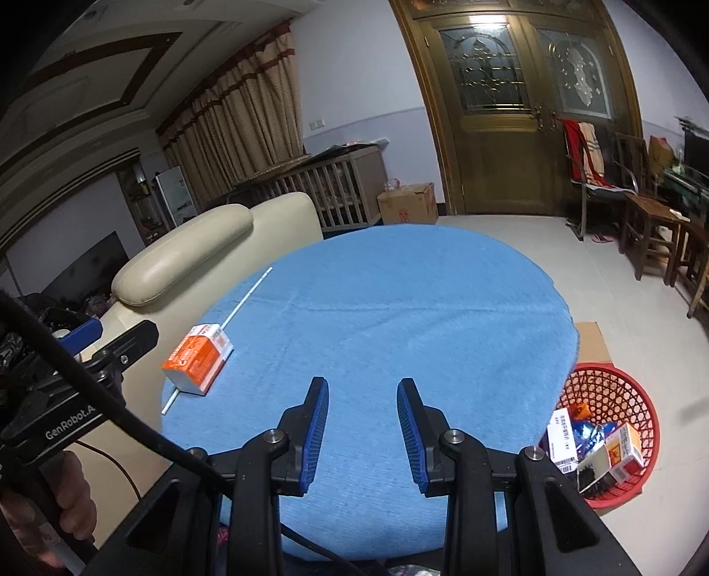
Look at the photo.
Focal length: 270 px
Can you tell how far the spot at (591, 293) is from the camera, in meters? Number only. 1.151
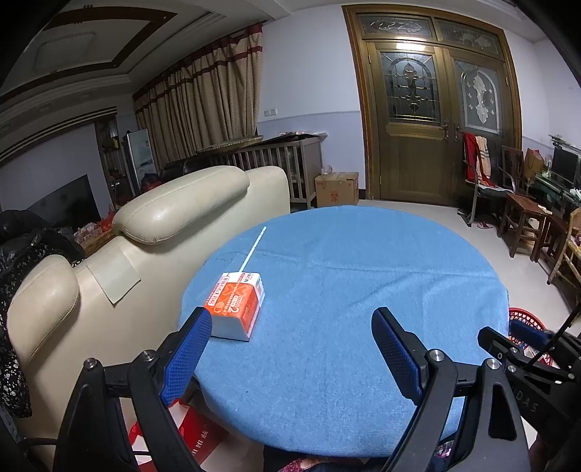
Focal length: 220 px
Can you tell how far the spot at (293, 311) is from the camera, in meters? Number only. 0.453
